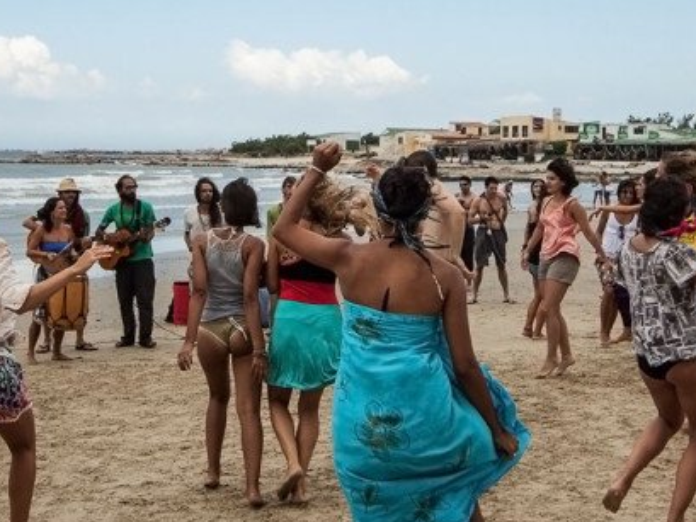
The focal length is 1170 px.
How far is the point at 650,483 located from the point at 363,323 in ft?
12.2

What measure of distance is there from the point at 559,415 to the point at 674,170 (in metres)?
2.27

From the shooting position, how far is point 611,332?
13.3 m

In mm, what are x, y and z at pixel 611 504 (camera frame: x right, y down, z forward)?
(1297, 1182, 5895)

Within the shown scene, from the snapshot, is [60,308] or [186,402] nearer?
[186,402]

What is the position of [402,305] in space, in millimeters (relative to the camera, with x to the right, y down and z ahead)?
(184, 143, 3968)

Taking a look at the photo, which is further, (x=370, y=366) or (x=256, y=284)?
(x=256, y=284)

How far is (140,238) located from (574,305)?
716 cm

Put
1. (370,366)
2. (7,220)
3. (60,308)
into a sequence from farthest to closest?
(7,220) → (60,308) → (370,366)

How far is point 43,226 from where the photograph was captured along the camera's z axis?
12526mm

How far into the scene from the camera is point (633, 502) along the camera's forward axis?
264 inches

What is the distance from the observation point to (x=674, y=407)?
5948 millimetres

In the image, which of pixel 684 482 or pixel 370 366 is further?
pixel 684 482

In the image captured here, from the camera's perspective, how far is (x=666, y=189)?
571 centimetres

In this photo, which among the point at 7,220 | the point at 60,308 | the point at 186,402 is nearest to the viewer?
the point at 186,402

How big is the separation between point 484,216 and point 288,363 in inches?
387

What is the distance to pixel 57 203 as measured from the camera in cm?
1196

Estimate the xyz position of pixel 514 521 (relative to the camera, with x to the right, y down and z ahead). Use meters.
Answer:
(0.89, 1.38, 6.44)

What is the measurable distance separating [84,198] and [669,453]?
51.9m

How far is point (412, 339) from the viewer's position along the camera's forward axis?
398 centimetres

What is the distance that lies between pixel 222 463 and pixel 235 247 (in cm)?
177

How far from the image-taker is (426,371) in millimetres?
3973

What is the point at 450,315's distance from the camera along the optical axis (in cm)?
401
